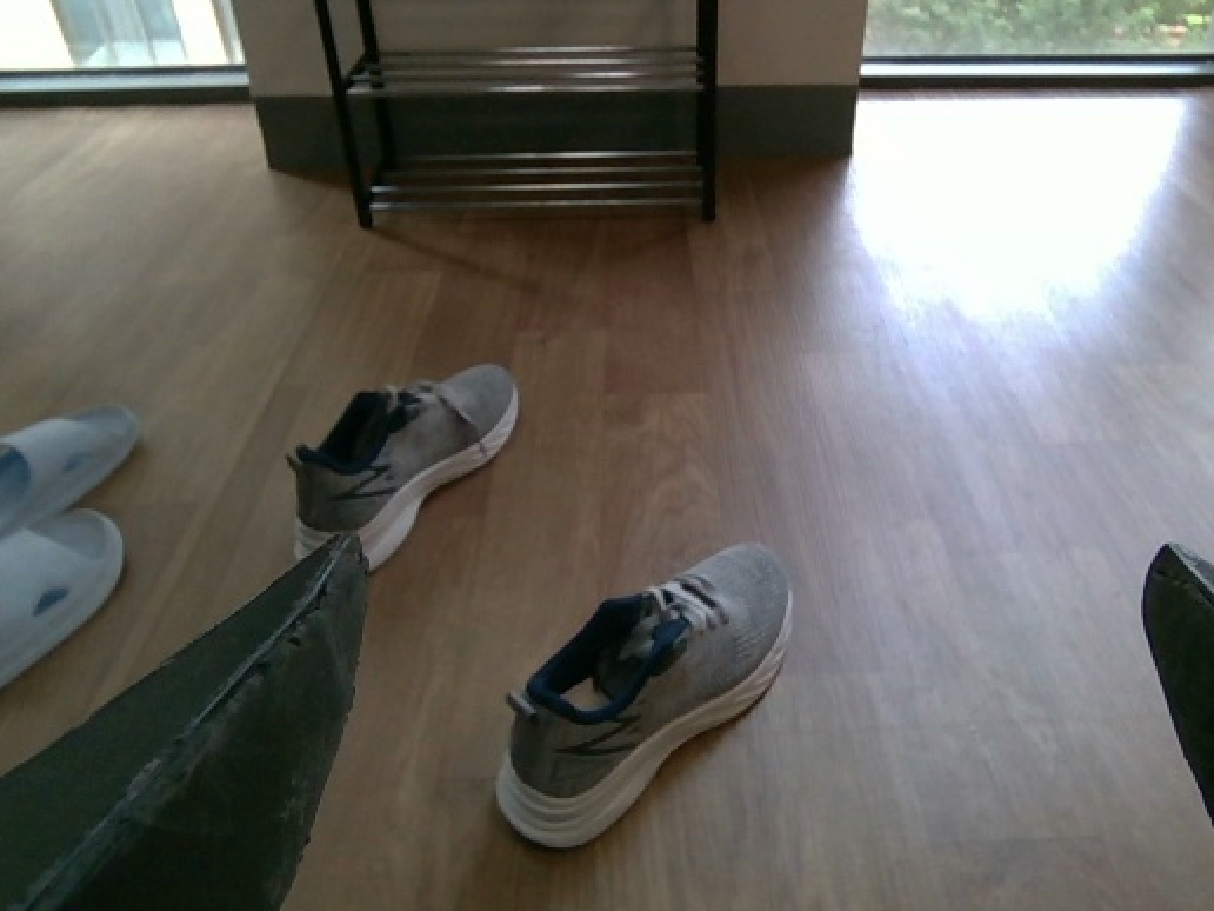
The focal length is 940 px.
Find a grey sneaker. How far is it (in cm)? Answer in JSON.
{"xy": [676, 657], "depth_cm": 57.5}
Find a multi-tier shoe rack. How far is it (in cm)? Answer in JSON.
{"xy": [384, 158], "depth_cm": 145.7}
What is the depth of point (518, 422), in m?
0.918
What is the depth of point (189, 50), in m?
1.745
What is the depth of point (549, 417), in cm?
91.9
